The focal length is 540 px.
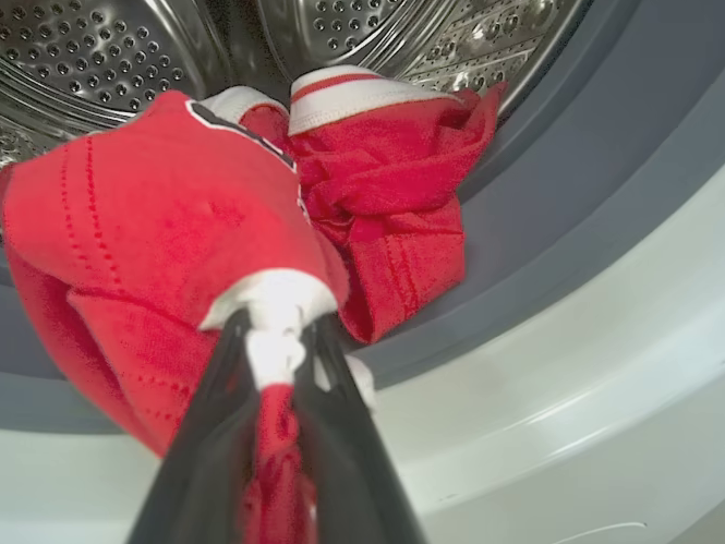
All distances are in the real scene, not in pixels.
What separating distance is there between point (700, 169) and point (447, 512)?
0.579 feet

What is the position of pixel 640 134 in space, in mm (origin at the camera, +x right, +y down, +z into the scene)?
(79, -40, 158)

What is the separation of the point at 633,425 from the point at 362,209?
143 mm

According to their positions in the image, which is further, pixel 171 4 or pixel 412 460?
pixel 171 4

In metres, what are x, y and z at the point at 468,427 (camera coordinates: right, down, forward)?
(0.043, 0.064, 0.232)

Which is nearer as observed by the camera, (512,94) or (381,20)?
(512,94)

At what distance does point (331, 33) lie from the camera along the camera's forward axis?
17.09 inches

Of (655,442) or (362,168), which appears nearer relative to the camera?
(362,168)

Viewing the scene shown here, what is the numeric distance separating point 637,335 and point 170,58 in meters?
0.387

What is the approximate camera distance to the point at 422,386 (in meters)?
0.206

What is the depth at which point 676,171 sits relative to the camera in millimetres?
155

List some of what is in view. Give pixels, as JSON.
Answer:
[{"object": "bunched clothes", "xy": [142, 220]}]

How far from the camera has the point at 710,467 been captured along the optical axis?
30.2cm

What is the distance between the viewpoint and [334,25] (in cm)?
43.4

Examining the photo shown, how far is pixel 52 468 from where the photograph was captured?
182 millimetres

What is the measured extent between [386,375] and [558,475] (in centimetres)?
11.3

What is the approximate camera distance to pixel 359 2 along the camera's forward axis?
42.5cm

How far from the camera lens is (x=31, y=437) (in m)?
0.169
